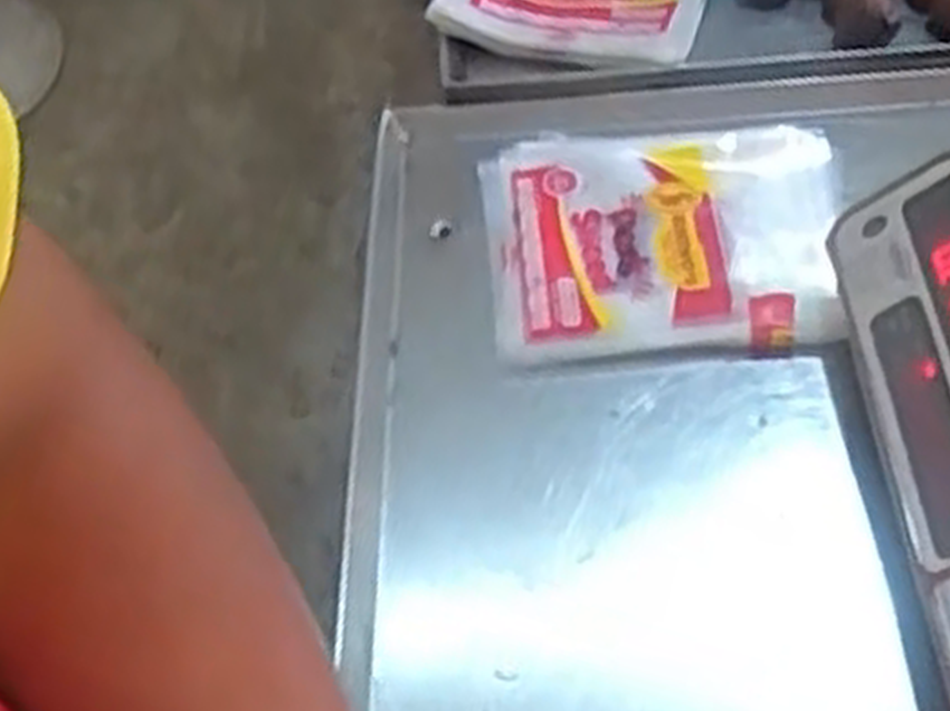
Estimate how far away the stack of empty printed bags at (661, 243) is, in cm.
78.6
